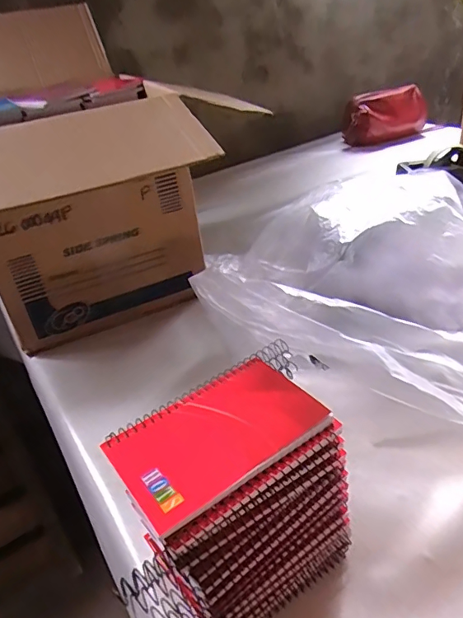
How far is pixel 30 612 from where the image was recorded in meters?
1.109

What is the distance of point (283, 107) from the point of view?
4.508 ft

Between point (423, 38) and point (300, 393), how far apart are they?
154.5cm

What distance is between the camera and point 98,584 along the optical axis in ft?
3.769

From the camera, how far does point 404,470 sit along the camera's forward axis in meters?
0.447

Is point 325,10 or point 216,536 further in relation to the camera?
point 325,10

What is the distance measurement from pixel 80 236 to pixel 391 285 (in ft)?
1.289

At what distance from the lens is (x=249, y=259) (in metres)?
0.584

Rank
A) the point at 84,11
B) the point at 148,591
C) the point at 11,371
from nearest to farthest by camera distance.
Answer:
the point at 148,591 → the point at 84,11 → the point at 11,371

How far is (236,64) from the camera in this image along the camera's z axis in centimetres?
132.2

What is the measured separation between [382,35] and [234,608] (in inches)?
61.14

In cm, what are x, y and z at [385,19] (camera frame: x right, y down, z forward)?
(45.3, -85.0, 138.7)

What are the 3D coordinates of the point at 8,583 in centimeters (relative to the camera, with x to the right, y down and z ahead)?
(-52.8, 65.1, 111.9)

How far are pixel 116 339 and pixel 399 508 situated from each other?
426mm

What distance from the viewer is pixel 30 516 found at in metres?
1.145

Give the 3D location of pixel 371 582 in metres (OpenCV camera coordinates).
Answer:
(0.107, 0.210, 0.363)

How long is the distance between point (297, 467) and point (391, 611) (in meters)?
0.152

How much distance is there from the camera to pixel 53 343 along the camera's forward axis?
647 millimetres

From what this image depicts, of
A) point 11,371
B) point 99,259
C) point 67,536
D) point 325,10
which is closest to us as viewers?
point 99,259

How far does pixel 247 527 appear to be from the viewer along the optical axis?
0.289m

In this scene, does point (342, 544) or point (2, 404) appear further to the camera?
point (2, 404)

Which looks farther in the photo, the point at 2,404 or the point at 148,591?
the point at 2,404

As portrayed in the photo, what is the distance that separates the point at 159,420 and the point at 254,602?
0.462 ft
